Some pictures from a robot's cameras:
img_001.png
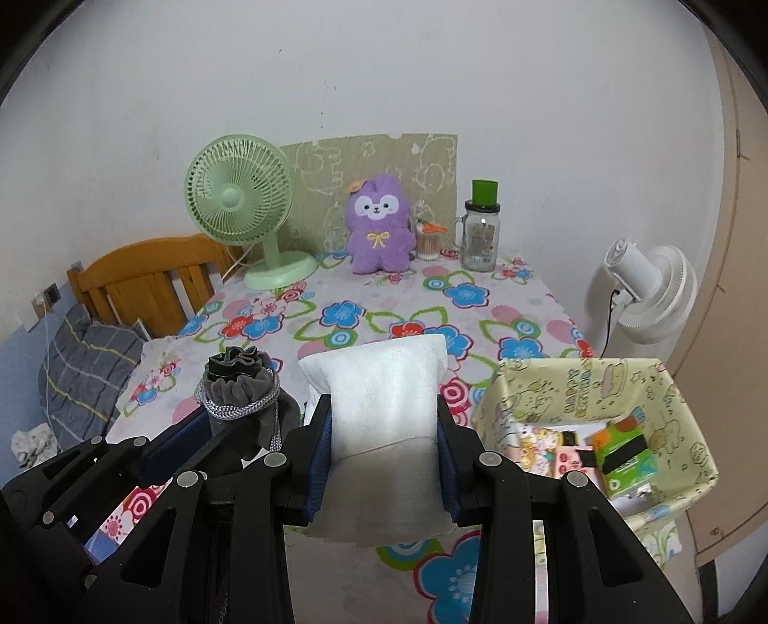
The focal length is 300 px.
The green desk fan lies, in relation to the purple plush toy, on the left side of it in the image.
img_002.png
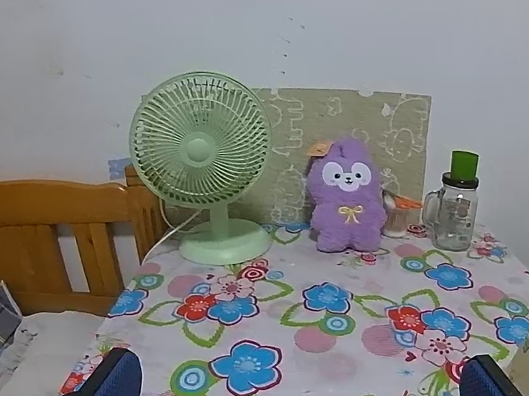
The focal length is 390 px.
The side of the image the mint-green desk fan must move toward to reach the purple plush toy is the right.
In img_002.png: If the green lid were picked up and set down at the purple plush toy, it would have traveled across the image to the left.
